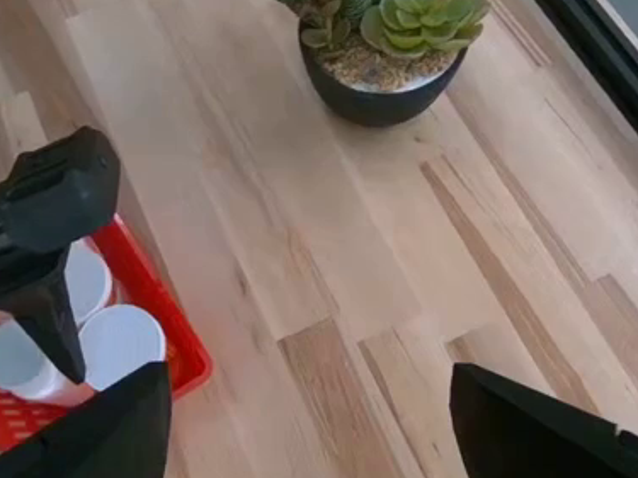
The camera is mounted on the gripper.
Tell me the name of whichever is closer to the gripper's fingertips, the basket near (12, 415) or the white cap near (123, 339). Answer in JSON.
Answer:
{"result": "white cap"}
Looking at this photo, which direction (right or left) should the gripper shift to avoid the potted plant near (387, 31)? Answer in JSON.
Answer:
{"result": "left"}
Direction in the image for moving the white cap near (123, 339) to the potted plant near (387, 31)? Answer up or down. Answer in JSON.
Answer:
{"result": "up"}
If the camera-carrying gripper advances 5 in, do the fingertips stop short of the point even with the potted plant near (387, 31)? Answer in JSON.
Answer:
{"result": true}
